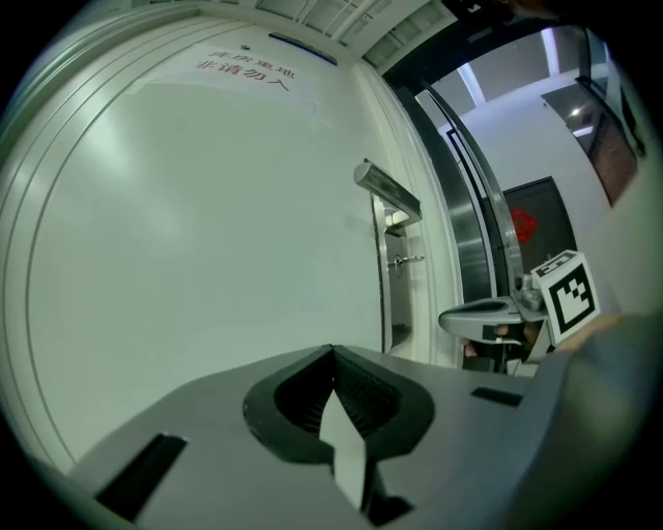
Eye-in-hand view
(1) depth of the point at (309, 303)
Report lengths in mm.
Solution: 154 millimetres, roughly.
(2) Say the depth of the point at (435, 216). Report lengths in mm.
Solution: The point at (435, 216) sits about 290 millimetres away.
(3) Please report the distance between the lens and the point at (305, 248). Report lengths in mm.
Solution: I'd say 162 millimetres.
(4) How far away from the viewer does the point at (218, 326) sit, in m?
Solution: 0.105 metres, roughly.
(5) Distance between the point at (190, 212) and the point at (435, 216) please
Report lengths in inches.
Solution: They're about 15.5 inches apart.
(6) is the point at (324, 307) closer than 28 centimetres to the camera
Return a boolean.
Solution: true
